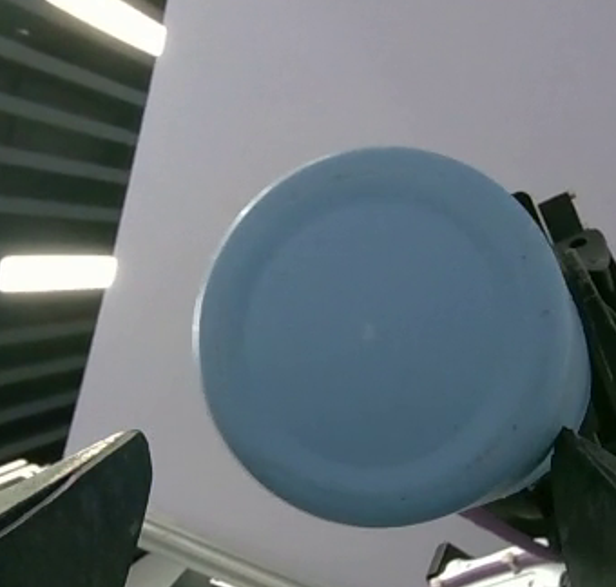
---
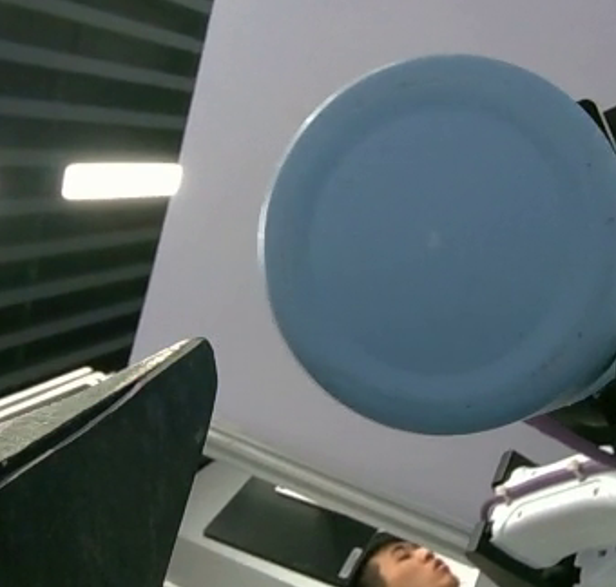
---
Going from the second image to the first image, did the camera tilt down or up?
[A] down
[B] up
B
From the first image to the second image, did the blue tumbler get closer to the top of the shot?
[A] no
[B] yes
B
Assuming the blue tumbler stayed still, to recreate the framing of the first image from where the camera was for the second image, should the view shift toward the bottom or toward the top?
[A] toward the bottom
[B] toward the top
B
